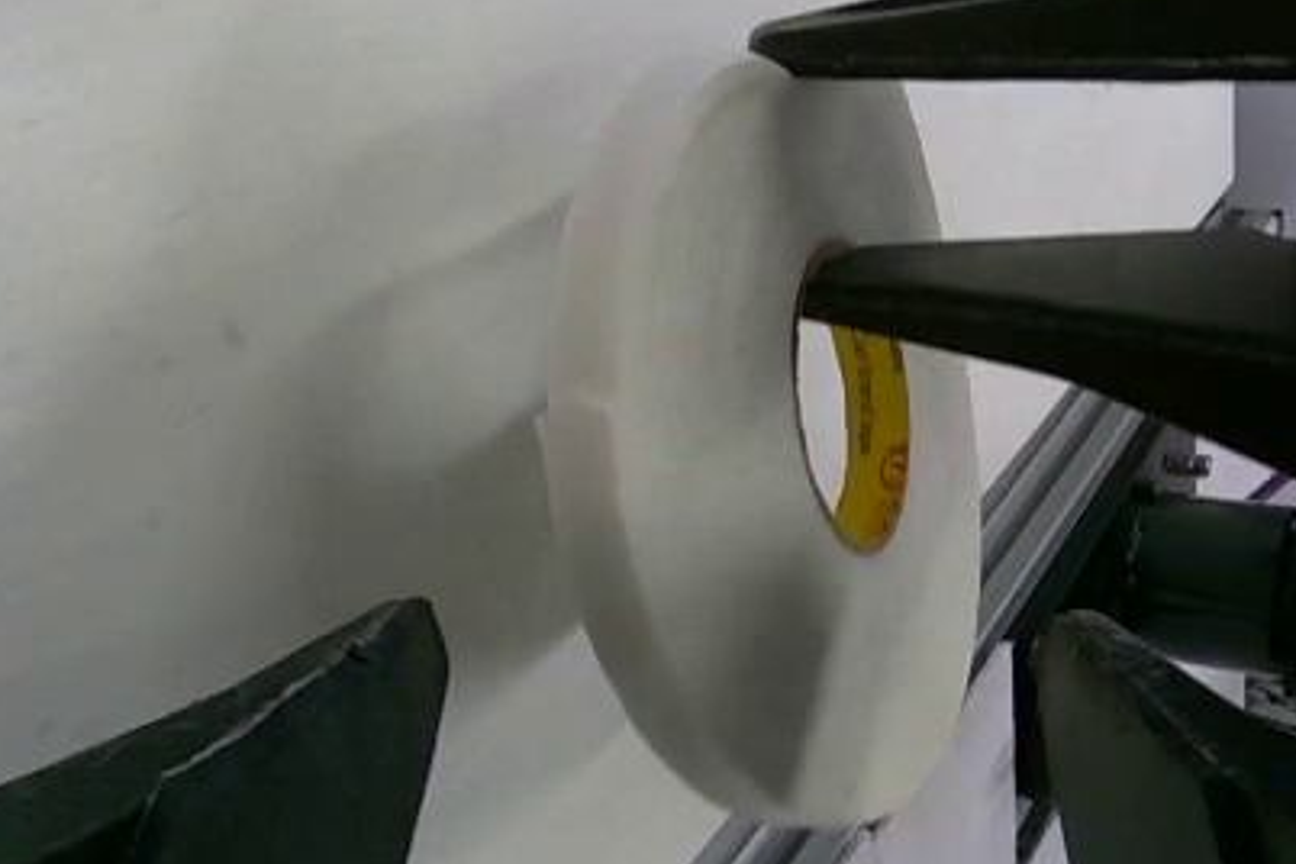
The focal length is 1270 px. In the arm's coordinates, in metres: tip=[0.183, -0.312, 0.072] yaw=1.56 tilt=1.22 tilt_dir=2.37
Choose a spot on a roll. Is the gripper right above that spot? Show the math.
Roll: at (726, 420)
Spot straight below the gripper: (736, 635)
Offset right in the image ≈ -0.007 m
Offset up in the image ≈ 0.026 m
Image right, in the arm's axes = (cos(yaw), sin(yaw)) = (cos(1.56), sin(1.56)) = (0.011, 1.000)
Image up, in the arm's axes = (-sin(yaw), cos(yaw)) = (-1.000, 0.011)
Move = offset right × image right + offset up × image up = -0.007 × (0.011, 1.000) + 0.026 × (-1.000, 0.011) = (-0.026, -0.007) m
Goal = tip + move = (0.183, -0.312) + (-0.026, -0.007) = (0.157, -0.319) m
Length of the move = √((-0.026)² + (-0.007)²) = 0.027 m
Lined up (within 0.02 m)? 0.027 ≥ 0.02, so no
